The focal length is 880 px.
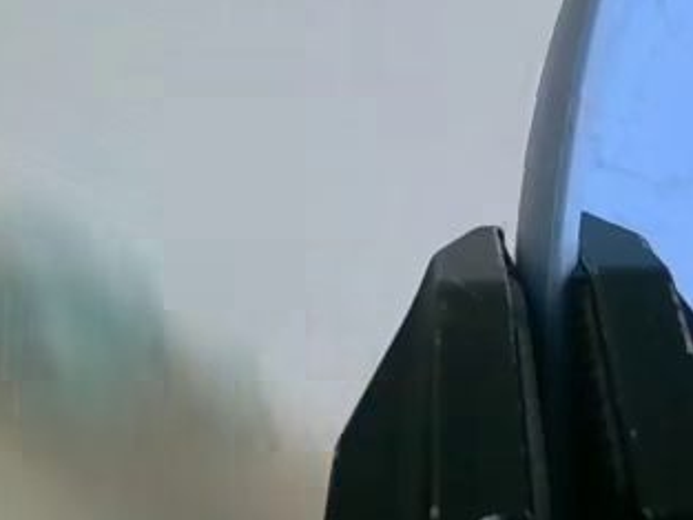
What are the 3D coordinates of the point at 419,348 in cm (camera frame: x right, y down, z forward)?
(0.6, 0.7, 7.3)

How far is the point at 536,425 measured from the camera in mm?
68

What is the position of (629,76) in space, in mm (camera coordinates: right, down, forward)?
(39, -25, 116)

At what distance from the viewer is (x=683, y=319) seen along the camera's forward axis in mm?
72

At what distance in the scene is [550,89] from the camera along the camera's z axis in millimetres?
86

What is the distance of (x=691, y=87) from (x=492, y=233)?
5.4 cm

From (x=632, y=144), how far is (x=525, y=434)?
0.208ft

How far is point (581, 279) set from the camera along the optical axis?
7.7cm

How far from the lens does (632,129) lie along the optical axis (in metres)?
0.116

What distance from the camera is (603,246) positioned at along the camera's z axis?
0.080 meters

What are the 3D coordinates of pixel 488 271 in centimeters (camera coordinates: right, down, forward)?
(1.3, 0.1, 7.9)

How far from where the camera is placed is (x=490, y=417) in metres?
0.066

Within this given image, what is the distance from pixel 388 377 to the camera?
7.2cm

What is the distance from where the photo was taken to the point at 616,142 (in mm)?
114
